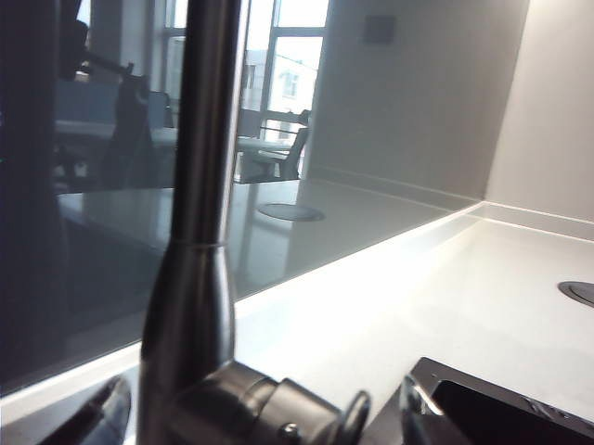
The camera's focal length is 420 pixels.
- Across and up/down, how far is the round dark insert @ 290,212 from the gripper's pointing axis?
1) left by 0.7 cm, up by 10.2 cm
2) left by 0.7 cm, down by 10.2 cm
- 2
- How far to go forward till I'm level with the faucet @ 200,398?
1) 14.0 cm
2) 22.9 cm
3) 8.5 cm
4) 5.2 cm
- 4
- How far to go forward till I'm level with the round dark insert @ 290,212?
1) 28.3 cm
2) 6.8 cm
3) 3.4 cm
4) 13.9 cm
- 1
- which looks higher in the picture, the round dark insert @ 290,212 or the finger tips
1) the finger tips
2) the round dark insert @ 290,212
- 2
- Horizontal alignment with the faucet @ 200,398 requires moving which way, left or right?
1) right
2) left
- 2
